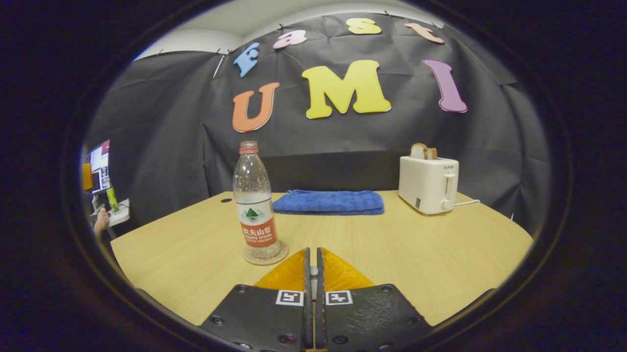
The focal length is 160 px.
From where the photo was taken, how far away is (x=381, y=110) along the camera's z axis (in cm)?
53.8

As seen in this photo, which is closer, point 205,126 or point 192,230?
point 192,230

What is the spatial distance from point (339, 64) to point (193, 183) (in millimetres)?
1097

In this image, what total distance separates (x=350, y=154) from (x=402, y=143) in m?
0.220

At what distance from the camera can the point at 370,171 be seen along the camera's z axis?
0.614 metres

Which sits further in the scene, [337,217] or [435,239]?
[337,217]

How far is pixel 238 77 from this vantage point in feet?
2.485

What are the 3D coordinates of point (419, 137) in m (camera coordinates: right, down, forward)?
(0.415, -0.193, 0.506)

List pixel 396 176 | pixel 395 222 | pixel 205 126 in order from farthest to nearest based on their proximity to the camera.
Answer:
pixel 205 126
pixel 396 176
pixel 395 222

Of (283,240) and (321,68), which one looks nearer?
(283,240)

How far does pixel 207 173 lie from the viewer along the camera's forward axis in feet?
2.730

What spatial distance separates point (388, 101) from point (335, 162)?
1.235 ft

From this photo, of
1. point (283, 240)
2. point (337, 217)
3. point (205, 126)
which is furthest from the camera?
point (205, 126)

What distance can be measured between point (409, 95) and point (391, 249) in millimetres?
638

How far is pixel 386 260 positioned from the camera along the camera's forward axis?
21.6 cm

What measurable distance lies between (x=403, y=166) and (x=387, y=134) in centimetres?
16.4

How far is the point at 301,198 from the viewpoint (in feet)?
1.809

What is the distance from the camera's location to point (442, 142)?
47.4 centimetres

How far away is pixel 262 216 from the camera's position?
220mm

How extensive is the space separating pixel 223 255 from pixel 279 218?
223 mm

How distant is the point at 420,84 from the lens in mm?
426

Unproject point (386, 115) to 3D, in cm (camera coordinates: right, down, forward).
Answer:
(28.7, -29.4, 53.5)

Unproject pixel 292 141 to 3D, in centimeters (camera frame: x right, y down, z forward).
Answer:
(-10.5, -20.2, 68.9)
